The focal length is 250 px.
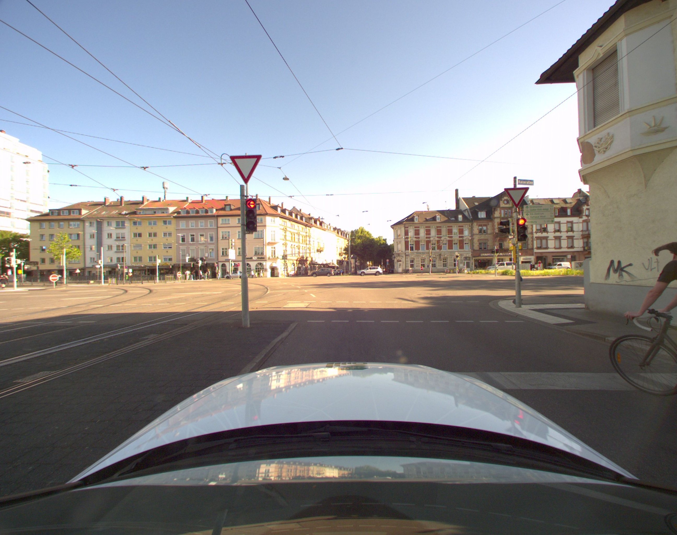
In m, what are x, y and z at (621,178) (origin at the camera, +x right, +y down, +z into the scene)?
(7.20, -2.23, 6.56)

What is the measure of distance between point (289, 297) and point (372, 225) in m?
13.6

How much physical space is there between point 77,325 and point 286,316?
18.5ft

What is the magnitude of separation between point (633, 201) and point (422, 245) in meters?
55.1

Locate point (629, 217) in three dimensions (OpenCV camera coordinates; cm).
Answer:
(734, -121, 649)

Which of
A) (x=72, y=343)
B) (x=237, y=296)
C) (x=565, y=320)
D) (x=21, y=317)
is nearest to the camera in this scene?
(x=72, y=343)

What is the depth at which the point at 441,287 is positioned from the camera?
663 inches

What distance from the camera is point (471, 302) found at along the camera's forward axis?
10391 mm

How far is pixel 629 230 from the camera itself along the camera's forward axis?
6.51 m

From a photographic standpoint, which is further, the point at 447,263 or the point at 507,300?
the point at 447,263

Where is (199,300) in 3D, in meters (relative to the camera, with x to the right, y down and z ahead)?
(-6.78, 1.61, 11.93)

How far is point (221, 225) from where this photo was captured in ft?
191

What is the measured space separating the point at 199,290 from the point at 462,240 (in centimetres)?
5460

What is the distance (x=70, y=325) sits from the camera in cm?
687

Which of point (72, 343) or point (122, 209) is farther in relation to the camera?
point (122, 209)

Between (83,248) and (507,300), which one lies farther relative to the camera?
(83,248)

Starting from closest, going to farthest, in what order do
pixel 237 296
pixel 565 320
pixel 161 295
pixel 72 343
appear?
pixel 72 343 → pixel 565 320 → pixel 237 296 → pixel 161 295

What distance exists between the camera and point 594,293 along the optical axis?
7398 mm

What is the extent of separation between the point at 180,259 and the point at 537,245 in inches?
3198

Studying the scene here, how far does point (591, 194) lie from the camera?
24.5ft

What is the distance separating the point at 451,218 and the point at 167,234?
67.8 meters

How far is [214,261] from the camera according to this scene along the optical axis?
58.3m

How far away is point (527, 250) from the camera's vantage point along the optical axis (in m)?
57.0
